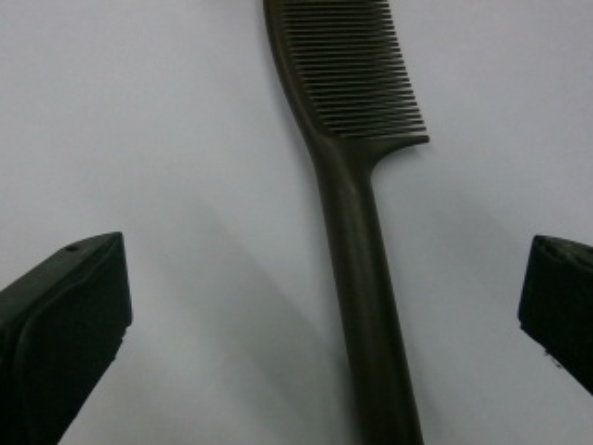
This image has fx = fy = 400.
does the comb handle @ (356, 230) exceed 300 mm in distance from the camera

No.

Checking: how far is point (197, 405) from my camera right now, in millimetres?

The image puts point (197, 405) at a depth of 136 mm.

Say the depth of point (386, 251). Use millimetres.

The depth of point (386, 251) is 150 mm.

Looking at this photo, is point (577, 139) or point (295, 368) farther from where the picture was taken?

Of point (577, 139) and point (295, 368), the camera is farther from point (577, 139).

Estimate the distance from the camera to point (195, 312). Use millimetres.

Measured from the camera, point (195, 312) is 141 mm away.

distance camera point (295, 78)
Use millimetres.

The depth of point (295, 78) is 149 mm.

